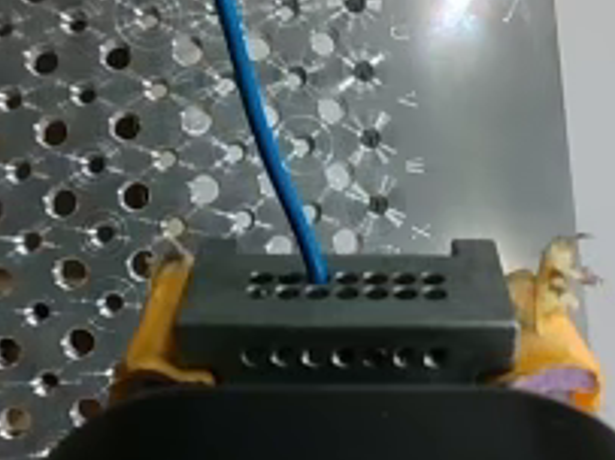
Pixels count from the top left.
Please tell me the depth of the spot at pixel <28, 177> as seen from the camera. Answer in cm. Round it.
26 centimeters
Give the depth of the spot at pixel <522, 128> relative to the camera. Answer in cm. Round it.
28 centimeters
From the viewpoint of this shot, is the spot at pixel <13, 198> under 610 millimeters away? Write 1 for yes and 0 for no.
1
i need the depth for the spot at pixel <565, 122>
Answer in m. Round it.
0.28 meters
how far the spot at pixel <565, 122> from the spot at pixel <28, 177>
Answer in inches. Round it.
6 inches
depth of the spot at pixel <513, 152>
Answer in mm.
275 millimeters
